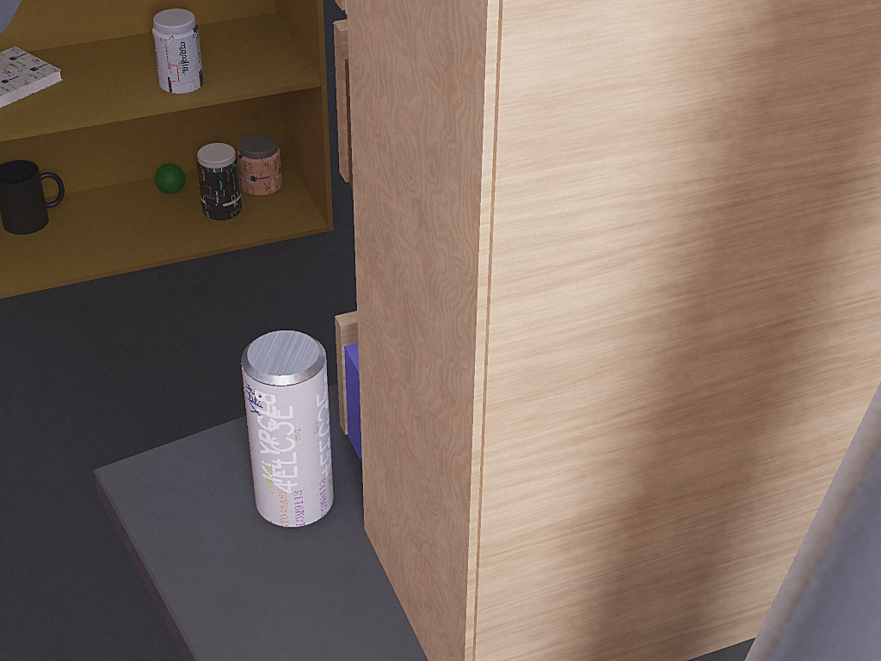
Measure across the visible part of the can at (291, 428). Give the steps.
Physical size ~ 5.2 cm
Opposite edges: (248, 432), (329, 425)
Apparent size = sqrt((329 - 248)**2 + (432 - 425)**2) = 81 px
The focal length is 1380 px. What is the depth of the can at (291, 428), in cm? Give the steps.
Depth = focal length * physical size / apparent size = 1380 * 5.2 / 81 = 88.6 cm
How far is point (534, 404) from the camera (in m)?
0.658
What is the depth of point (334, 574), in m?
0.898
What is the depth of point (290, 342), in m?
0.873
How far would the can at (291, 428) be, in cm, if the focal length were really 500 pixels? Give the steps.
Depth = focal length * physical size / apparent size = 500 * 5.2 / 81 = 32.1 cm
